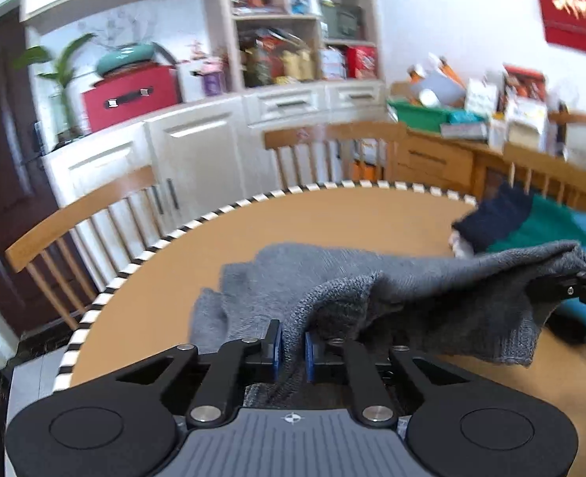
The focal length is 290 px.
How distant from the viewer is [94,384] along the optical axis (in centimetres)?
6.0

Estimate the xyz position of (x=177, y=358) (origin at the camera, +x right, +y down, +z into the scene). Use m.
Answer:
(-0.037, 0.038, 0.084)

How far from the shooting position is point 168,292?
1.431 ft

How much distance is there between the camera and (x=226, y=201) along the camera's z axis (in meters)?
1.291

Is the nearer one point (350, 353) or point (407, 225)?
point (350, 353)

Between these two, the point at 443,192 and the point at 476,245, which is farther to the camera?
the point at 443,192

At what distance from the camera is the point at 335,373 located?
0.094 m

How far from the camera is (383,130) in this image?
0.885 meters

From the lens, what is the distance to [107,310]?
41.0 cm

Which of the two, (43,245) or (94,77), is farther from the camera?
(94,77)

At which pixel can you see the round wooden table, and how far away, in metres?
[349, 218], 0.587 metres

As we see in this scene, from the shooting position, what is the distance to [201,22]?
3.702ft

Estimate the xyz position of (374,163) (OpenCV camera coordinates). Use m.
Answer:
(0.381, -0.355, 1.320)

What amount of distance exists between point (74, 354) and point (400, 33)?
1.760m

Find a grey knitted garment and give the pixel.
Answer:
(388, 289)

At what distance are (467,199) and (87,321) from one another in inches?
32.72

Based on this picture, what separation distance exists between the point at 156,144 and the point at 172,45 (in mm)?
549

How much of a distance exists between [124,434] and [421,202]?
67.5 cm

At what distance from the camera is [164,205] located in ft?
3.783
